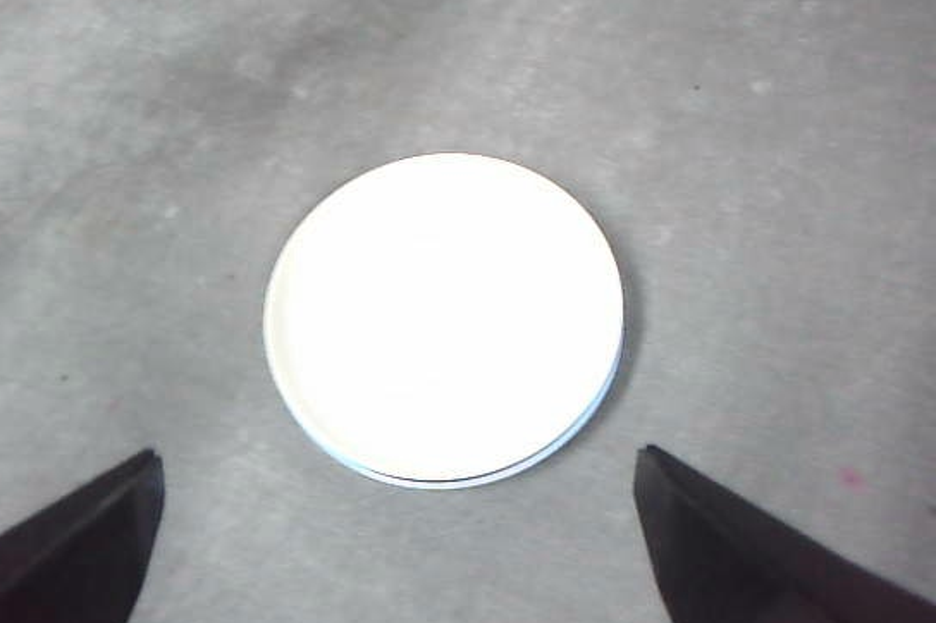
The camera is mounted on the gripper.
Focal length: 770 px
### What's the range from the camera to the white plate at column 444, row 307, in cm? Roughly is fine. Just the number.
47

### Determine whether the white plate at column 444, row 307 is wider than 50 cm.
no

